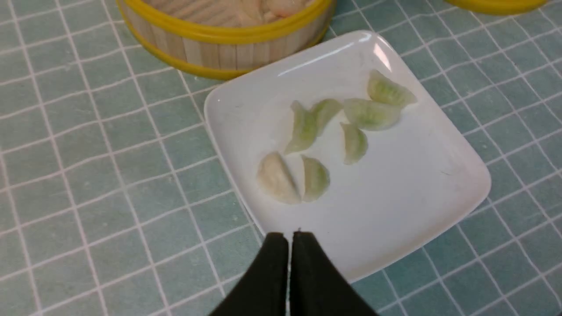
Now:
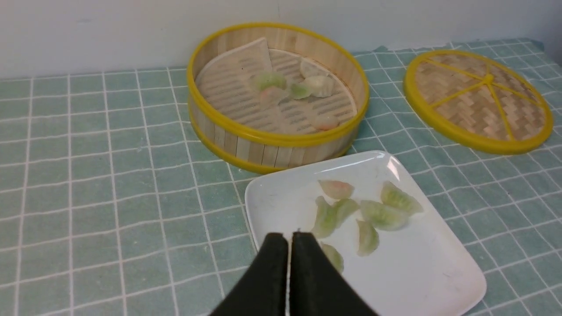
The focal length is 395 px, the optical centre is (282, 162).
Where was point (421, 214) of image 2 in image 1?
[415, 105]
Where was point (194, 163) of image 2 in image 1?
[138, 76]
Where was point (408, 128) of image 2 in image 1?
out of view
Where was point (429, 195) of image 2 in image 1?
[423, 80]
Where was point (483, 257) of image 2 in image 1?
[486, 145]
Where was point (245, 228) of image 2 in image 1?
[212, 150]
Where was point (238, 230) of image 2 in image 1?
[204, 154]
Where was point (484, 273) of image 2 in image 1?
[488, 164]
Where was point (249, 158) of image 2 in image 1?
[203, 62]
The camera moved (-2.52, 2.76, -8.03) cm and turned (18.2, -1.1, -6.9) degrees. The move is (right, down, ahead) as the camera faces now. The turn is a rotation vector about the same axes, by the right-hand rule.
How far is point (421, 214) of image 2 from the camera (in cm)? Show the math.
Match in image 1: (415, 105)
Lens distortion: small
Without the rotation = (415, 105) rotated by (-18.2, 1.1, 6.9) degrees = (423, 249)
Disparity in y = 249 - 214 = 35 px
Pixels from centre = 249 - 162 = 87 px
Depth = (focal length * move down - pixels from centre * move ahead) / disparity = (395 * 2.76 - 87 * (-8.03)) / 35 = (1090.2 - (-698.61)) / 35 = 1788.81 / 35 = 51.1 cm
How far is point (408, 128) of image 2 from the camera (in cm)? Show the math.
Match in image 1: out of view, so can't triangulate
Depth by eye ≈ 63.5 cm
